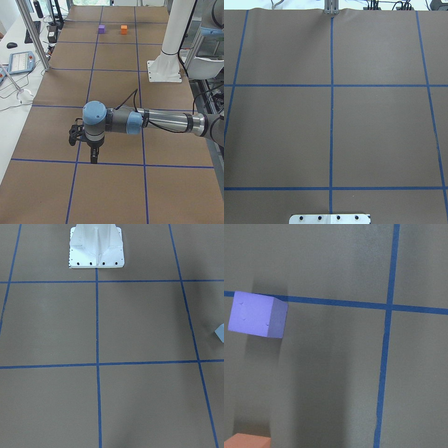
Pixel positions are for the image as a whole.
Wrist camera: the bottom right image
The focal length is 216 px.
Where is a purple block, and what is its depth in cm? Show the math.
Position in the image: (256, 315)
Edge pixels: (254, 335), (261, 295)
Span in the image = √((261 - 254)² + (335 - 295)²) = 41 px
Actual span ≈ 6.0 cm
Depth = focal length · actual span / span in the image = 216 · 6.0 / 41 = 31.6 cm
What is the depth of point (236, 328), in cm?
31.9
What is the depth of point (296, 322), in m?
0.376
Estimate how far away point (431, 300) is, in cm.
36.4
